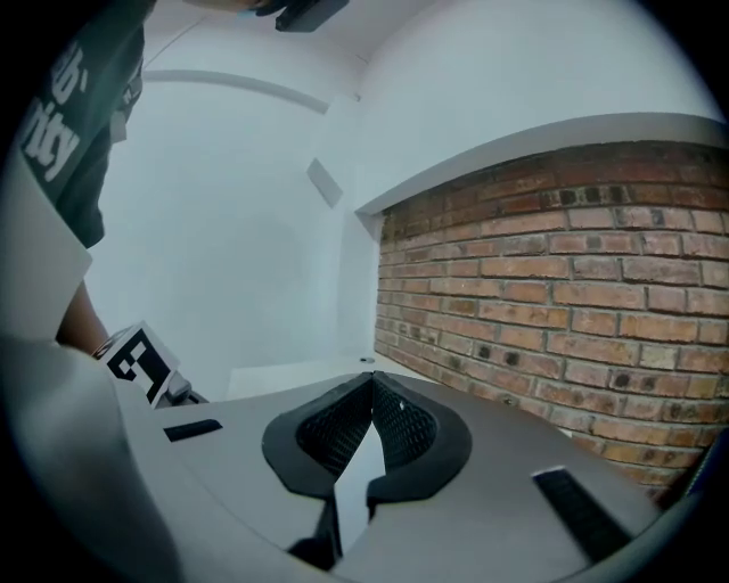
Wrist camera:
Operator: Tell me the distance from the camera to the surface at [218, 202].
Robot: approx. 57.5 cm
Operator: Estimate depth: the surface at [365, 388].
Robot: approx. 9.5 cm
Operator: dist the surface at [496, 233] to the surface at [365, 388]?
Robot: approx. 52.6 cm
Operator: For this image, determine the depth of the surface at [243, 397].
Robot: approx. 35.6 cm
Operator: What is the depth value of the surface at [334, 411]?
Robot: approx. 7.1 cm
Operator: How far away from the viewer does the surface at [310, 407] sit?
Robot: approx. 6.8 cm
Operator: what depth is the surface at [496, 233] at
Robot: approx. 41.2 cm
